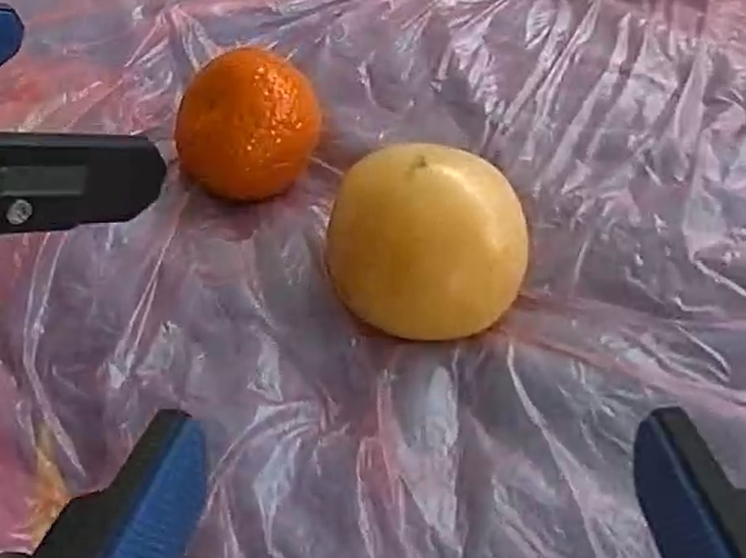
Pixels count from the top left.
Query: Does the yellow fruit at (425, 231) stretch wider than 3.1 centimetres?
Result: yes
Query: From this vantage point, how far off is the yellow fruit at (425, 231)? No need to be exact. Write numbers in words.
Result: eighteen centimetres
